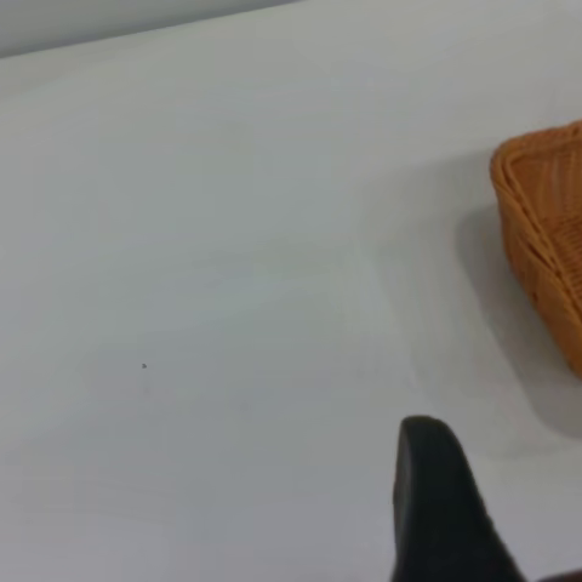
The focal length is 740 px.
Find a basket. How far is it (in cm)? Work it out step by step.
Pixel: (566, 182)
Endpoints: (566, 126), (566, 357)
Size in pixels = 357 − 126 = 231 px
True size ≈ 16.1 cm
Depth = focal length × true size / size in pixels = 740 × 16.1 / 231 = 51.6 cm
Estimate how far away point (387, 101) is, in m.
0.664
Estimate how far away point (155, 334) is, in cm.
57.0
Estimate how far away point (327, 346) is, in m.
0.555
